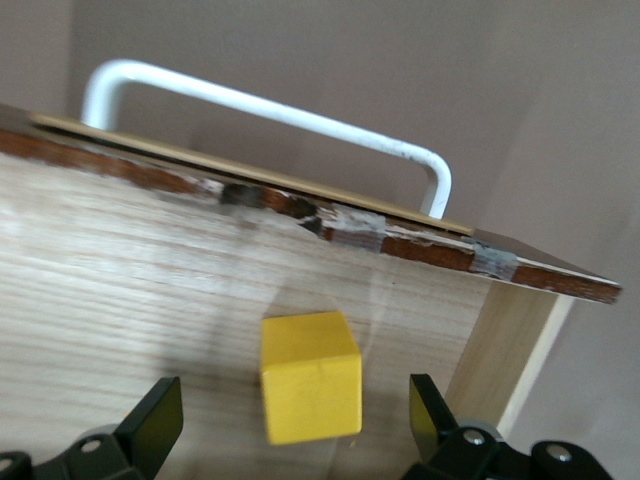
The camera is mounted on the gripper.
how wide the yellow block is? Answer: Approximately 1.9 inches.
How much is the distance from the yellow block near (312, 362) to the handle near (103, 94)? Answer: Approximately 5.8 inches.
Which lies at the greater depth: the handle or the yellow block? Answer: The yellow block.
